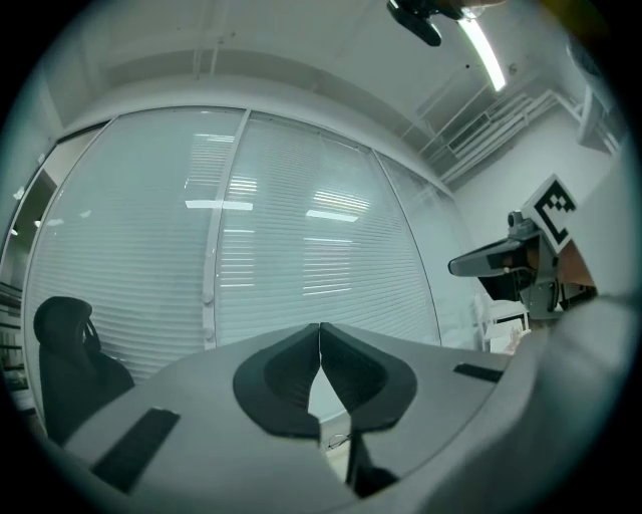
Query: what depth is the spot at pixel column 229, row 302 at
Result: Around 40.0 centimetres.
Query: From the camera, how far is the spot at pixel column 459, row 214?
Result: Around 215.8 centimetres.
Query: closest to cam between the spot at pixel column 355, row 209 and the spot at pixel column 406, row 193?
Result: The spot at pixel column 355, row 209.
Query: Estimate the real-world distance between the spot at pixel column 379, row 126 and the spot at pixel column 418, row 278.
Result: Around 246.4 centimetres.
Query: How do the spot at pixel column 418, row 278 and the spot at pixel column 439, row 238 compare, which is closer to the camera?
Result: The spot at pixel column 418, row 278.
Query: Camera distance of the spot at pixel column 379, row 126?
Result: Around 189.1 centimetres.
Query: If you stretched a string from the spot at pixel column 406, row 193 straight to the spot at pixel column 459, row 214, how long would it be?
Result: Around 203.6 centimetres.
